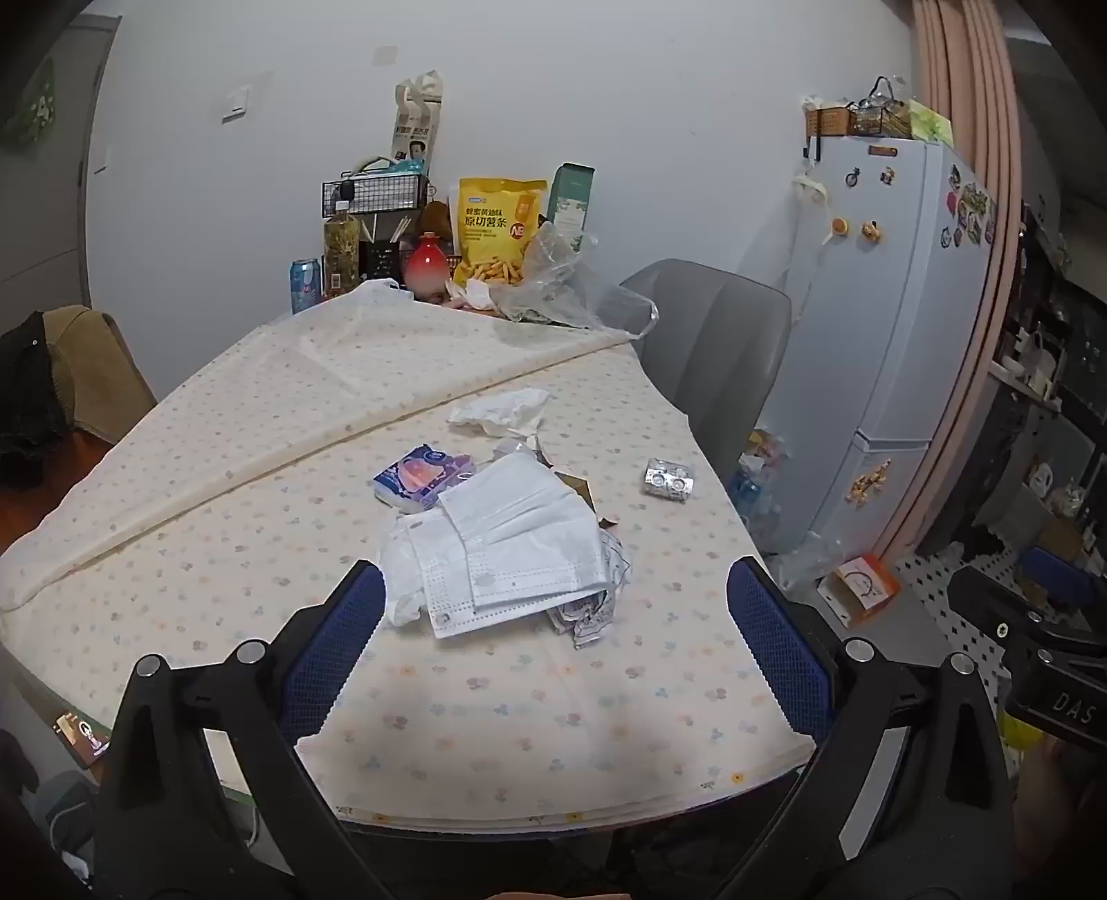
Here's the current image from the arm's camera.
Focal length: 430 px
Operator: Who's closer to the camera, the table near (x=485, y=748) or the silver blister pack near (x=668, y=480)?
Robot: the table
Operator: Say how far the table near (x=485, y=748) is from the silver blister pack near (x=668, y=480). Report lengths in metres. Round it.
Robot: 0.26 m
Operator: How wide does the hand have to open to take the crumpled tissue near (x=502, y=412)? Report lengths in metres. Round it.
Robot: 0.04 m
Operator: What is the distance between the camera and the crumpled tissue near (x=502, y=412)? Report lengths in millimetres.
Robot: 399 mm
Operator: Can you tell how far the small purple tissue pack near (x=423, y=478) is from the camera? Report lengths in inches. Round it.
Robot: 13 in
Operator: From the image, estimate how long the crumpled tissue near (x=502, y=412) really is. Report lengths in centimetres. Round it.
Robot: 9 cm
